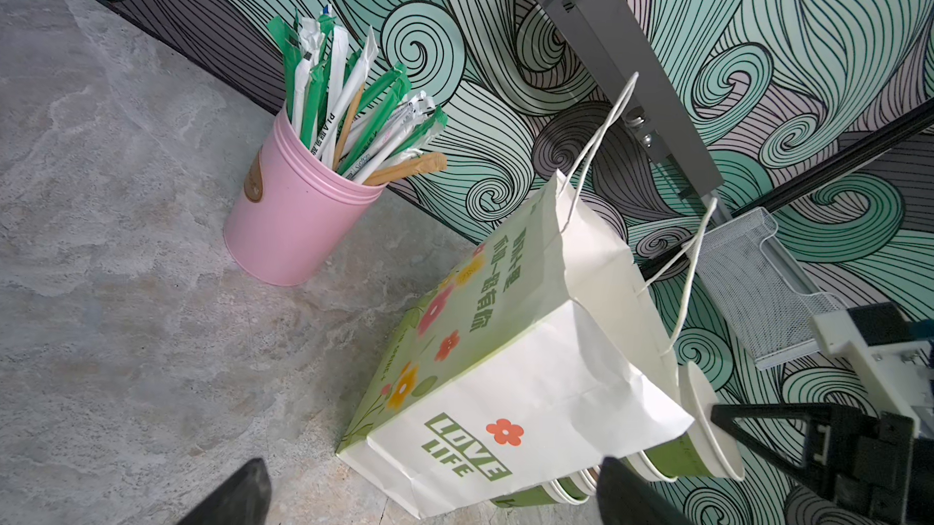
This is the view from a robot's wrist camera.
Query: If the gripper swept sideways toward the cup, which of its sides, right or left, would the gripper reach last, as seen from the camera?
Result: left
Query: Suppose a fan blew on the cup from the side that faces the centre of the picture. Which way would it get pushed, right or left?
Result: left
